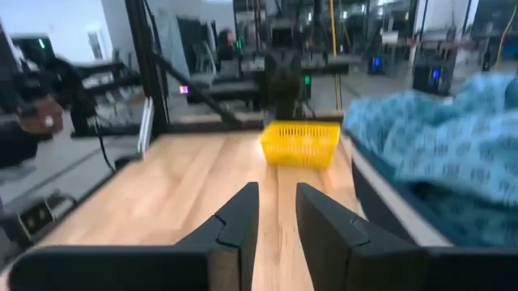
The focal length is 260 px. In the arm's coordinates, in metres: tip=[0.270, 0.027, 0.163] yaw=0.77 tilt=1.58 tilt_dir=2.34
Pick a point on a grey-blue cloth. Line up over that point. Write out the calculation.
Grey-blue cloth: pixel (447, 144)
Going straight down, the gripper lands: below the image
Gap right in the image ≈ 0.114 m
Gap up in the image ≈ 0.064 m
Image right, in the arm's axes = (cos(yaw), sin(yaw)) = (cos(0.77), sin(0.77)) = (0.718, 0.696)
Image up, in the arm's axes = (-sin(yaw), cos(yaw)) = (-0.696, 0.718)
Move = gap right × image right + gap up × image up = 0.114 × (0.718, 0.696) + 0.064 × (-0.696, 0.718) = (0.037, 0.125) m
Target = tip + move = (0.270, 0.027) + (0.037, 0.125) = (0.307, 0.152) m
Length of the move = √(0.037² + 0.125²) = 0.130 m
Lined up to begin with (within 0.02 m)? 0.130 ≥ 0.02, so no
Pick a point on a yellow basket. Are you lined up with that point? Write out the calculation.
Yellow basket: pixel (299, 142)
Going straight down, the gripper lands: below the image
Gap right in the image ≈ 0.066 m
Gap up in the image ≈ 0.375 m
Image right, in the arm's axes = (cos(yaw), sin(yaw)) = (cos(0.77), sin(0.77)) = (0.718, 0.696)
Image up, in the arm's axes = (-sin(yaw), cos(yaw)) = (-0.696, 0.718)
Move = gap right × image right + gap up × image up = 0.066 × (0.718, 0.696) + 0.375 × (-0.696, 0.718) = (-0.214, 0.315) m
Target = tip + move = (0.270, 0.027) + (-0.214, 0.315) = (0.056, 0.342) m
Length of the move = √((-0.214)² + 0.315²) = 0.381 m
Lined up (within 0.02 m)? 0.381 ≥ 0.02, so no
